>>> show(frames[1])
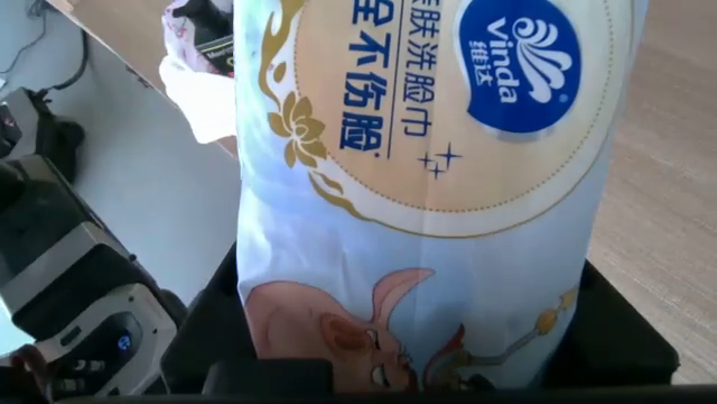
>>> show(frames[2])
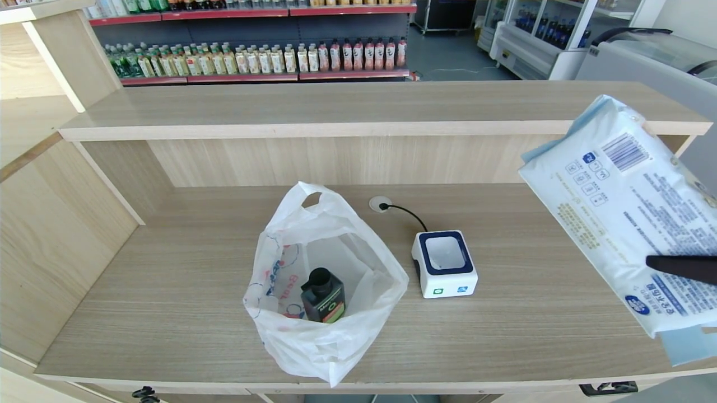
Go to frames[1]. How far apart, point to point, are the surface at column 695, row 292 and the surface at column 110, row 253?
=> The distance is about 66.7 cm.
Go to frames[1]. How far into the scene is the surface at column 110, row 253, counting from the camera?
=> Close to 51.8 cm.
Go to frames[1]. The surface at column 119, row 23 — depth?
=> The depth is 65.1 cm.
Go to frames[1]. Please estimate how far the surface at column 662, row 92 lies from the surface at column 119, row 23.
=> Best guess: 81.4 cm.
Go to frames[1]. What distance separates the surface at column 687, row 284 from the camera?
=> That's 30.1 cm.
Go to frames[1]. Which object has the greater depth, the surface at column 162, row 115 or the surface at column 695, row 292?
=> That's the surface at column 162, row 115.
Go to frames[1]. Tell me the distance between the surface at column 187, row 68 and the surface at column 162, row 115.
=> It comes to 137.1 cm.
